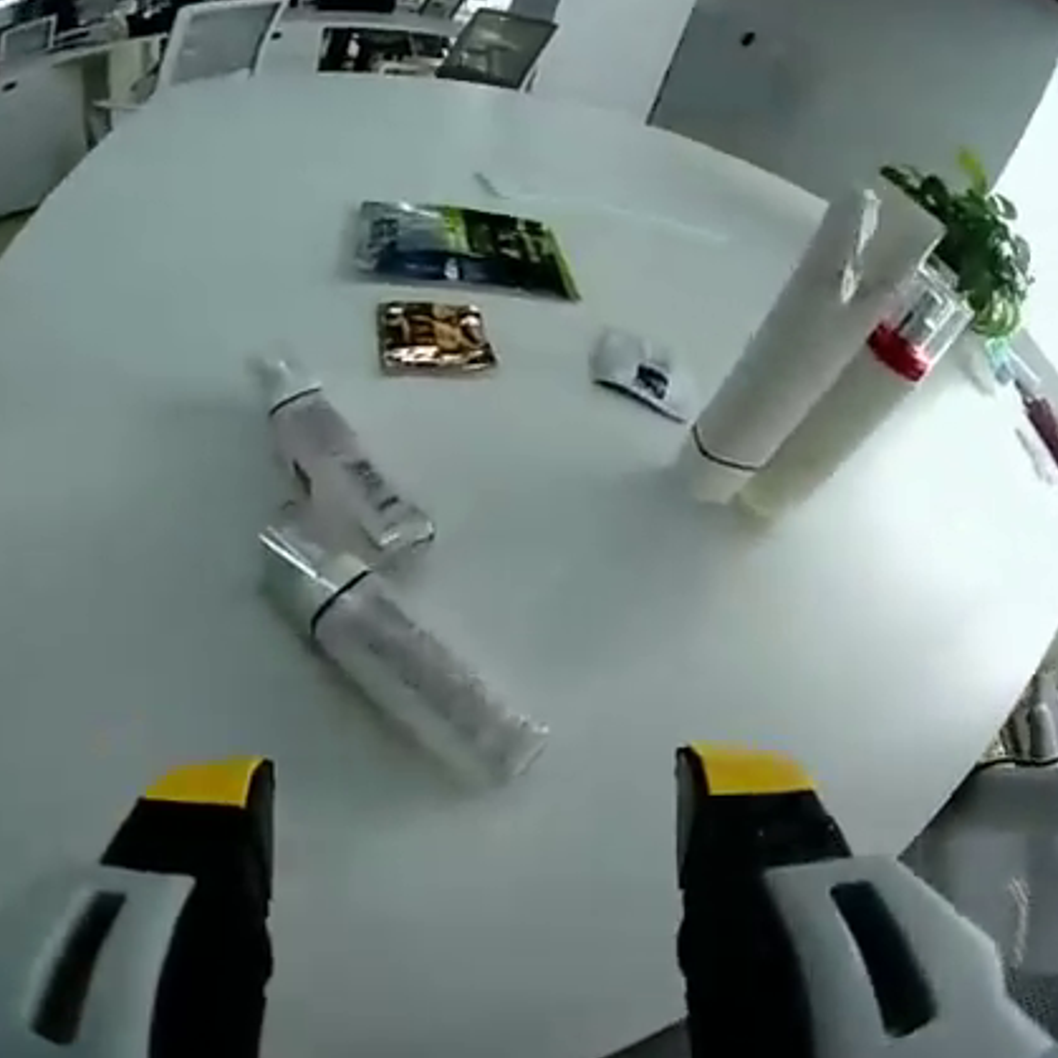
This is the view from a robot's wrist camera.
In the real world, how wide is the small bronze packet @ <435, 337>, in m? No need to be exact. I'd say 0.06 m.
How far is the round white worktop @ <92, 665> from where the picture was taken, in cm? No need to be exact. Around 16 cm.
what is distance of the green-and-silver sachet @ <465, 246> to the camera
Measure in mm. Roughly 351 mm from the viewpoint.
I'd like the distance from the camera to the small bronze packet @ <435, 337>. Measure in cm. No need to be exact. Around 29 cm.
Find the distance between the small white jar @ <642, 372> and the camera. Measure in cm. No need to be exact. Somewhere near 31 cm.
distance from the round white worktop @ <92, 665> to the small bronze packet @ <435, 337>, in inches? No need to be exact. That's roughly 9 in.
